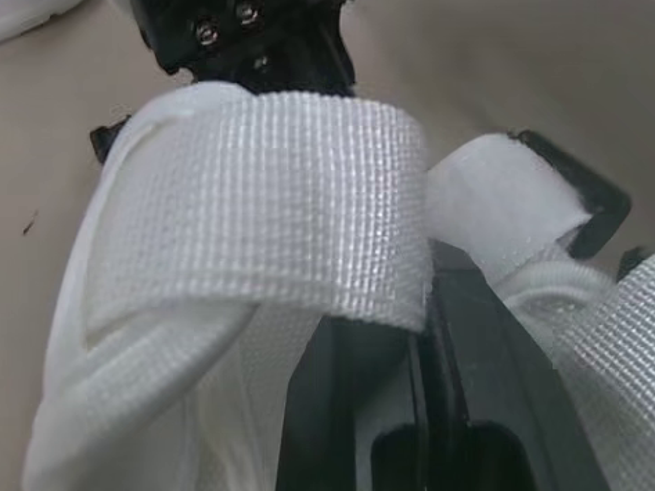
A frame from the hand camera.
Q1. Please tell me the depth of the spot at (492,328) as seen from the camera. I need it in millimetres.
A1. It's about 68 millimetres away.

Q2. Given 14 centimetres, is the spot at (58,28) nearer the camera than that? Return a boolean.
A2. False

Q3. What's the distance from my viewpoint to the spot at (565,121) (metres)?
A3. Roughly 0.178 metres from the viewpoint.

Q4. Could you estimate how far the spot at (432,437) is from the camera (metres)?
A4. I'd estimate 0.062 metres.

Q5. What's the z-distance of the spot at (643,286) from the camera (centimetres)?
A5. The camera is 7.1 centimetres from the spot at (643,286).

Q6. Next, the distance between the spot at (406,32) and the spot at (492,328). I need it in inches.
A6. roughly 7.1 inches

